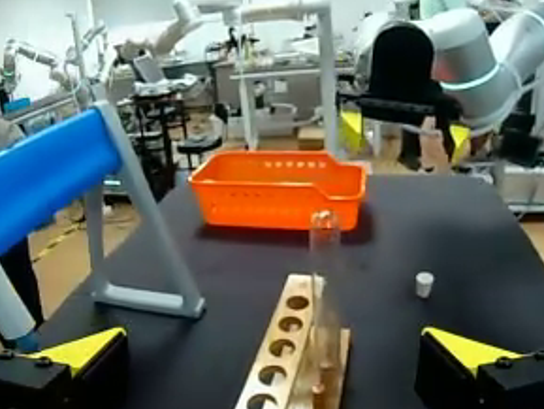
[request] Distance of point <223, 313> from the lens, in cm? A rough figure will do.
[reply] roughly 49 centimeters
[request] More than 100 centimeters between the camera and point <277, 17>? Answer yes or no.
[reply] yes
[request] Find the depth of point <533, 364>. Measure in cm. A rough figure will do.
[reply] roughly 7 centimeters
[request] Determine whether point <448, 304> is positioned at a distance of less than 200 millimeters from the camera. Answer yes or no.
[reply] no
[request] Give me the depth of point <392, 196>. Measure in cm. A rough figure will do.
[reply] roughly 76 centimeters
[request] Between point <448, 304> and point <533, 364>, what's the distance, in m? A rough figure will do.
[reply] roughly 0.43 meters
